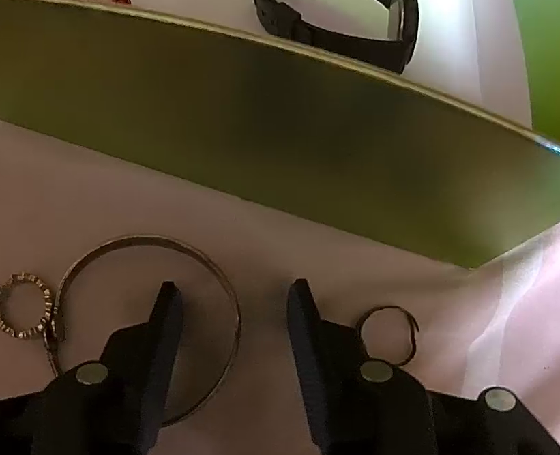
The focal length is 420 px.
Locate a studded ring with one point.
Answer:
(24, 305)

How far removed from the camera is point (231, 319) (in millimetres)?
123

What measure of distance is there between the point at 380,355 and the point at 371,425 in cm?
5.5

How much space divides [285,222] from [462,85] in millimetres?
101

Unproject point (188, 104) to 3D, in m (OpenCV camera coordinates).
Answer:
(-0.021, -0.028, 0.092)

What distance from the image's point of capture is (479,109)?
6.9 cm

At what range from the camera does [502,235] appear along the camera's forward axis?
10.8 cm

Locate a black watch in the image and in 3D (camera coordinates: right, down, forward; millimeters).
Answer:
[344,10], at (31, -95, 168)

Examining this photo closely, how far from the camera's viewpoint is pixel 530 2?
12.2 cm

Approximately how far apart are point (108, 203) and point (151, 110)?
0.045 meters

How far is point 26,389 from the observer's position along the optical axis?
0.349 ft

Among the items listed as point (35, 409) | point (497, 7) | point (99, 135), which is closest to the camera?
point (35, 409)

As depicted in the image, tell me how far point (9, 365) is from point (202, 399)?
62 millimetres

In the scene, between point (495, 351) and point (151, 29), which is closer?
point (151, 29)

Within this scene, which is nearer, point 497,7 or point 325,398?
point 325,398

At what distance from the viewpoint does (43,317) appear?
0.113 metres

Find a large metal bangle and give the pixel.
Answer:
(237, 310)

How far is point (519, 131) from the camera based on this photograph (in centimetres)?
6.9

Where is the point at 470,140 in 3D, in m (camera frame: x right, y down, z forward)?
(0.038, -0.016, 0.076)

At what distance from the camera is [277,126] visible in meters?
0.091

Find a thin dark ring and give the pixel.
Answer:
(388, 329)

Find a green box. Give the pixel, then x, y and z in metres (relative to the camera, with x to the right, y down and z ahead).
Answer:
(213, 104), at (-0.015, -0.027, 0.089)
